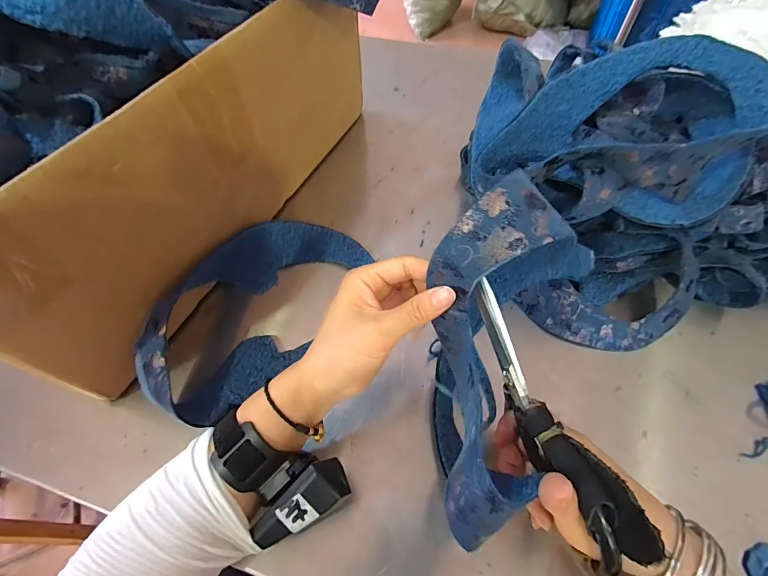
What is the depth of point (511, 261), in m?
0.22
